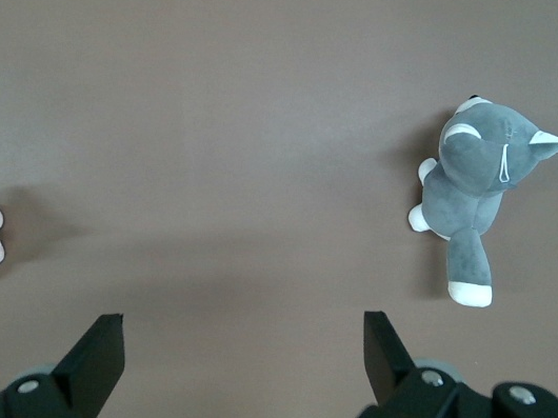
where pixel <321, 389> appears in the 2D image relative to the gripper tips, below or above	below
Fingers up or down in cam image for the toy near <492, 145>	up
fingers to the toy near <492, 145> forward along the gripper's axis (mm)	319
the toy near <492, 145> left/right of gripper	right
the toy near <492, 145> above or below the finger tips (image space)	above
